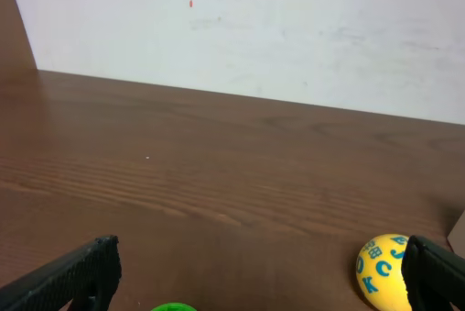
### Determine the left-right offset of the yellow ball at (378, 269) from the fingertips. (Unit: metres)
Right 0.095 metres

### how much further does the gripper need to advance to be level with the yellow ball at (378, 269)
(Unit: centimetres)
9.5 centimetres

